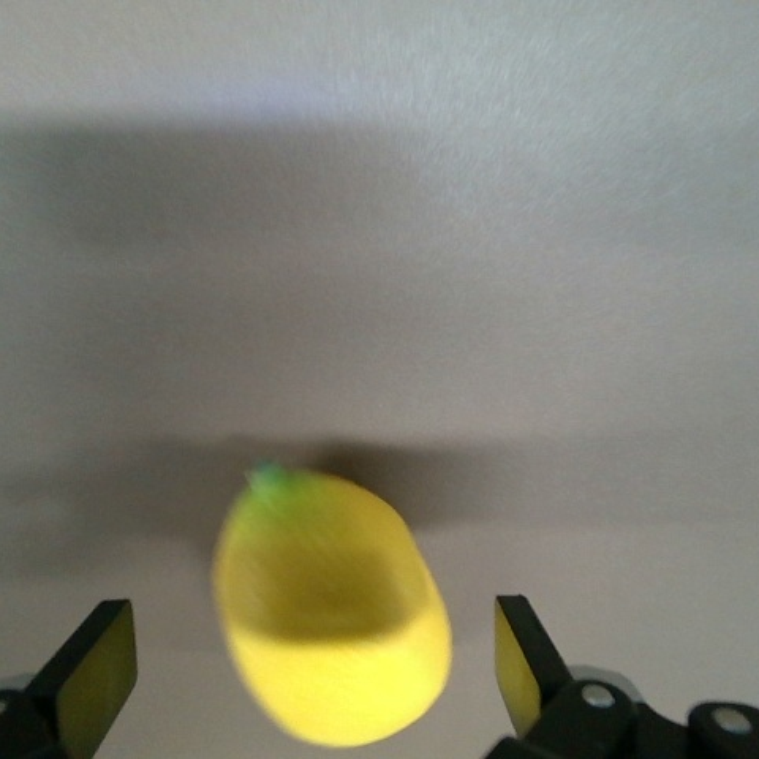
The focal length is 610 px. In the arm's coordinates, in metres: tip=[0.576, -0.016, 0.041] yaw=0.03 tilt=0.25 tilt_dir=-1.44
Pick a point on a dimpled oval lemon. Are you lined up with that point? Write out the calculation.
Dimpled oval lemon: pixel (332, 615)
Going straight down, the gripper lands at: (316, 604)
Gap right in the image ~ 0.005 m
Gap up in the image ~ 0.006 m
Image right, in the arm's axes = (cos(yaw), sin(yaw)) = (cos(0.03), sin(0.03)) = (1.000, 0.030)
Image up, in the arm's axes = (-sin(yaw), cos(yaw)) = (-0.030, 1.000)
Move = gap right * image right + gap up * image up = 0.005 * (1.000, 0.030) + 0.006 * (-0.030, 1.000) = (0.005, 0.006) m
Target = tip + move = (0.576, -0.016) + (0.005, 0.006) = (0.581, -0.010) m
Distance to move = sqrt(0.005**2 + 0.006**2) = 0.008 m
Lined up (within 0.02 m)? 0.008 < 0.02, so yes
